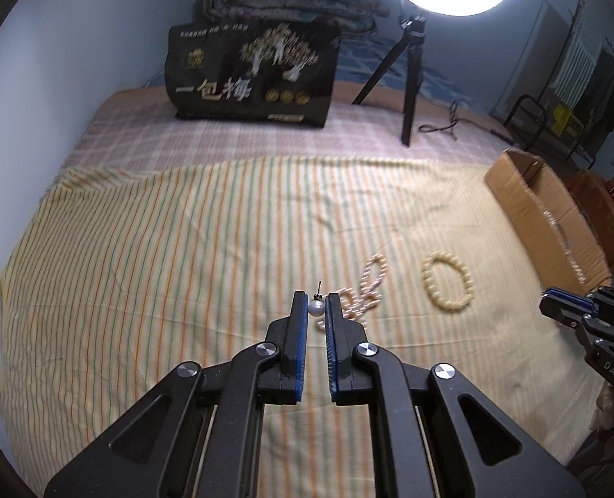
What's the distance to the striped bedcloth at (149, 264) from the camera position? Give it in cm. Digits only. 18.6
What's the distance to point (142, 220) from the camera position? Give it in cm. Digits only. 20.6
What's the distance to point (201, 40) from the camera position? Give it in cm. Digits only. 22.3
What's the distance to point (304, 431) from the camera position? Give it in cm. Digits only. 14.1
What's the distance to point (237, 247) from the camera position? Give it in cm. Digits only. 20.9
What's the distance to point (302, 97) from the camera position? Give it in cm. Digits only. 28.1
